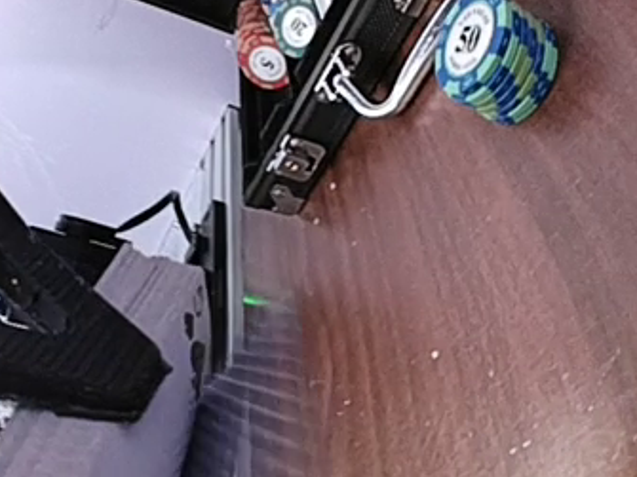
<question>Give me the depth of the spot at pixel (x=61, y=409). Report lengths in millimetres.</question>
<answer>The camera is 82 mm from the spot at pixel (x=61, y=409).</answer>
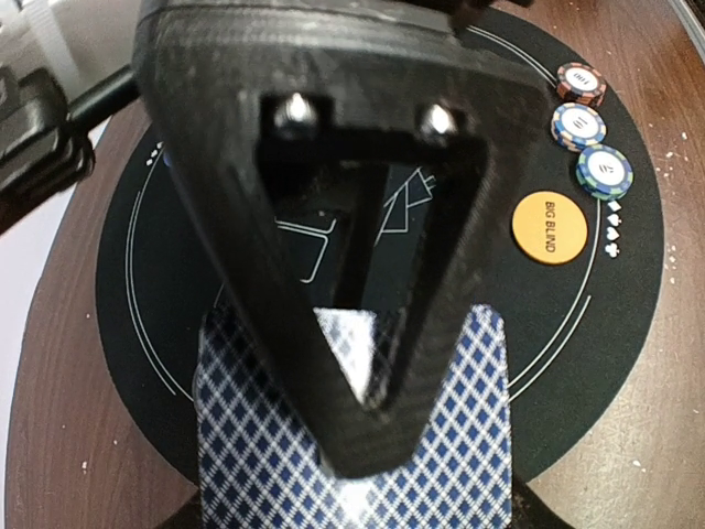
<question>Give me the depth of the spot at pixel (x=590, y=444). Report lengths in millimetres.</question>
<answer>The camera is 167 mm from the spot at pixel (x=590, y=444).</answer>
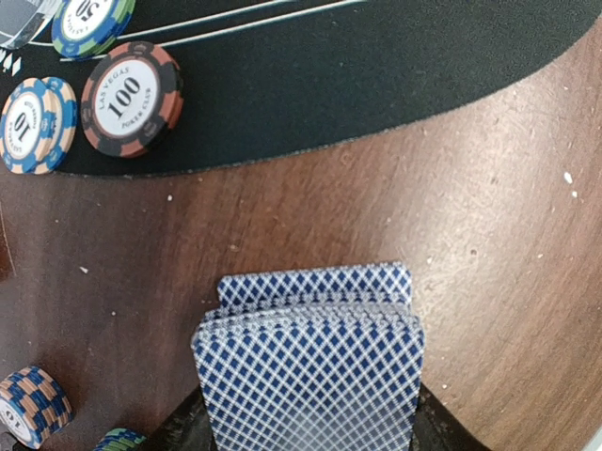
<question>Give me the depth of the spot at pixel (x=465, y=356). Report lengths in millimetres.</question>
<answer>The camera is 104 mm from the spot at pixel (x=465, y=356).</answer>
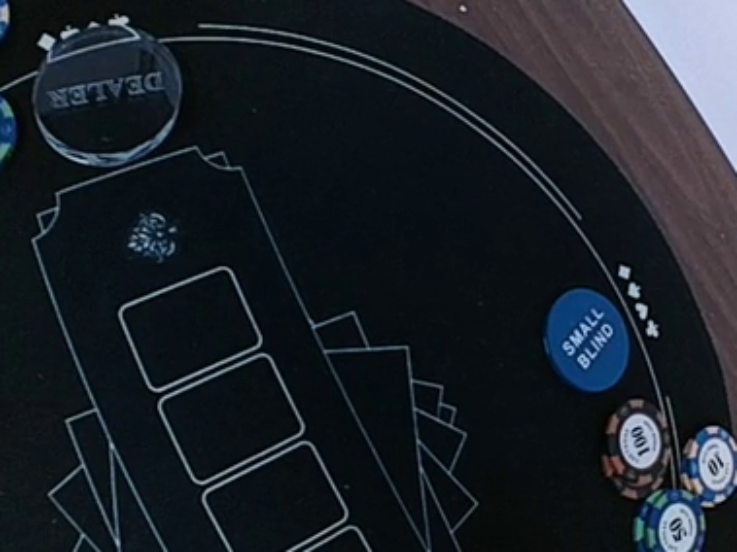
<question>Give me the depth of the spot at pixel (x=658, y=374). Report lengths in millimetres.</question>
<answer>The camera is 303 mm from the spot at pixel (x=658, y=374).</answer>
